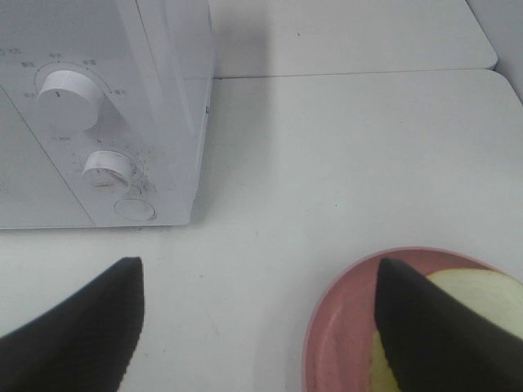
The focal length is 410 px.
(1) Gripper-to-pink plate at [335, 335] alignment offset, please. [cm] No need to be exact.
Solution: right 6; down 16
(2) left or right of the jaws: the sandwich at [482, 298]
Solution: right
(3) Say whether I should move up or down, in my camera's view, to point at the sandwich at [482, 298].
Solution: down
